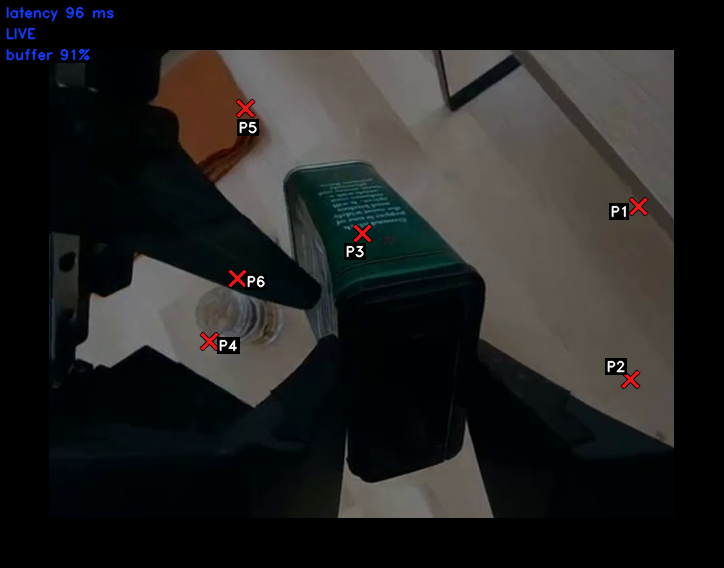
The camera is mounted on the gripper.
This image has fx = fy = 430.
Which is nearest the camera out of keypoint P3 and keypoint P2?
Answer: keypoint P3
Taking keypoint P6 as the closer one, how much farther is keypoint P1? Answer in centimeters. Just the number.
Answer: 15.8
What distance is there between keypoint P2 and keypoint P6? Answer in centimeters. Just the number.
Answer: 24.9
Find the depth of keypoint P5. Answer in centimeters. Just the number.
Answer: 36.4
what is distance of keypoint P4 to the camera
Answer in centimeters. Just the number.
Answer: 35.2
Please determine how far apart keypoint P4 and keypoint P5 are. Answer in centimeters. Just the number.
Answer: 19.8
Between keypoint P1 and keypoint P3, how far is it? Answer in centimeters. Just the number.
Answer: 24.8
